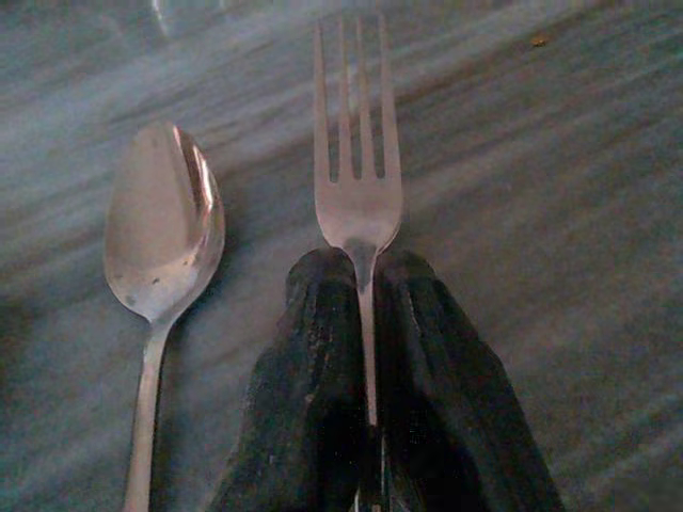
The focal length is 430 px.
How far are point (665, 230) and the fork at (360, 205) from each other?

Estimated: 0.077 m.

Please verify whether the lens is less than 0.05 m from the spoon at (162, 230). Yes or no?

no

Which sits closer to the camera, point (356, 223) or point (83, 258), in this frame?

Point (356, 223) is the nearer one.

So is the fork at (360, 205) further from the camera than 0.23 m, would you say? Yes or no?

no

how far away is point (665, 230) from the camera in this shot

Roughly 0.108 m from the viewpoint.

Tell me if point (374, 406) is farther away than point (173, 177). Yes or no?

no

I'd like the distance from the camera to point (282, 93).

Roughly 0.179 m.

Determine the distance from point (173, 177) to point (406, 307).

Best guess: 0.096 m.

